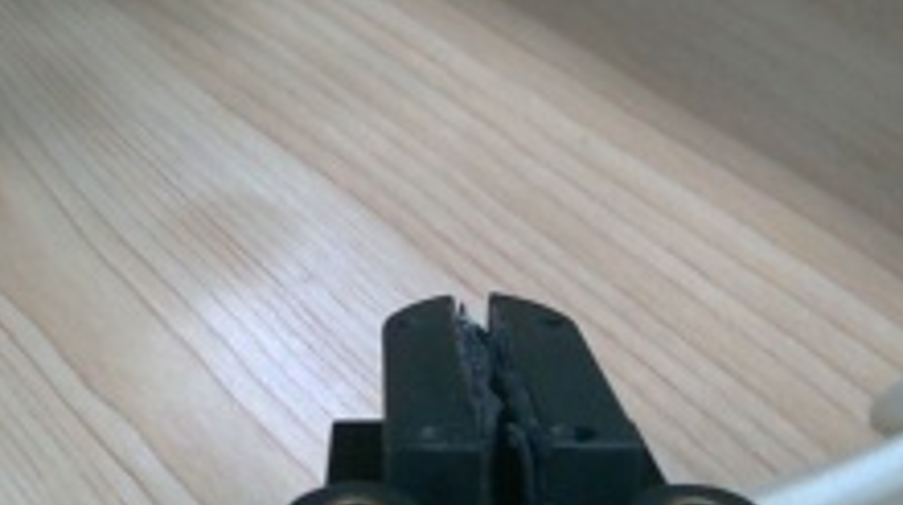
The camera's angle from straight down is 38°.
